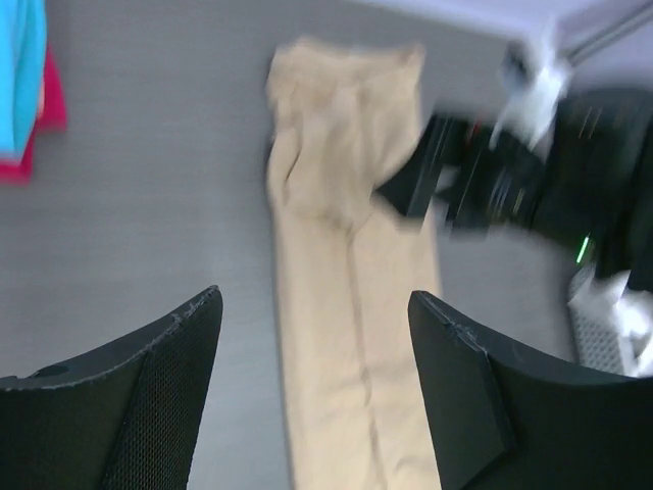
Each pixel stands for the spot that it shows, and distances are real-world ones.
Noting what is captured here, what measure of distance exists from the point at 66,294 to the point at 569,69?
948mm

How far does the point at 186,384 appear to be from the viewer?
10.7 centimetres

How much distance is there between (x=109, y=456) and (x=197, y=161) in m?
0.414

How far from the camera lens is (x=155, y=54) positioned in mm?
448

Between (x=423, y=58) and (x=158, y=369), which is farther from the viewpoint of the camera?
(x=423, y=58)

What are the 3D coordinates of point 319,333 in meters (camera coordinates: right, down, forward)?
(-0.009, 0.101, 0.471)

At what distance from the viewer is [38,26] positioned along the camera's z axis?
1.162ft

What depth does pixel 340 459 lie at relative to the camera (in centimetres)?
45.4

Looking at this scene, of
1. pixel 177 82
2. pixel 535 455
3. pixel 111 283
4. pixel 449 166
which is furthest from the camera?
pixel 177 82

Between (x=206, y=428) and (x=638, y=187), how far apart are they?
40.8 centimetres

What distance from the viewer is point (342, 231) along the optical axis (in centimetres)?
50.8

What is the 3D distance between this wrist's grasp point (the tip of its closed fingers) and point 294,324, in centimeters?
32.0

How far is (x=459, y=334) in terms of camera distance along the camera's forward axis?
9.9 centimetres

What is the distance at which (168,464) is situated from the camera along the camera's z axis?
0.095 m

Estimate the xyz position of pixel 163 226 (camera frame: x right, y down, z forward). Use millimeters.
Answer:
(-172, -22, 418)

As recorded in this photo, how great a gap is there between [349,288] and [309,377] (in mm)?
116

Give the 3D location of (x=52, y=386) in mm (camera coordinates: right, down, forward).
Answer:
(-41, 21, 59)

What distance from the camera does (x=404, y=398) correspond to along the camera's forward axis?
1.653 ft

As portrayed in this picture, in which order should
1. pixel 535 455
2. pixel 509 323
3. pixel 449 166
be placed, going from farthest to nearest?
pixel 509 323, pixel 449 166, pixel 535 455

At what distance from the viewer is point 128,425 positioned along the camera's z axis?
75mm

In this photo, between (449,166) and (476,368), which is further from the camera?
(449,166)

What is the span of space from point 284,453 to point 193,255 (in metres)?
0.235

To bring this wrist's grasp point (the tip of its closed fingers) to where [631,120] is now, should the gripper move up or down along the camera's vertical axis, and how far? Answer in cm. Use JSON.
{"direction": "up", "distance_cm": 8.4}

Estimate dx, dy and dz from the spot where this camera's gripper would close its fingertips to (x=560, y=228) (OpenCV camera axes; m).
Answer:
(0.158, -0.031, 0.114)

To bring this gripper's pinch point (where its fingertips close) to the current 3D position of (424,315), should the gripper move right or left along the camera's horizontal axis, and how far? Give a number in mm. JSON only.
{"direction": "right", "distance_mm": 34}

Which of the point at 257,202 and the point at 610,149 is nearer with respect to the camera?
the point at 610,149

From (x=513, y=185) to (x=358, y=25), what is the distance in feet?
1.371
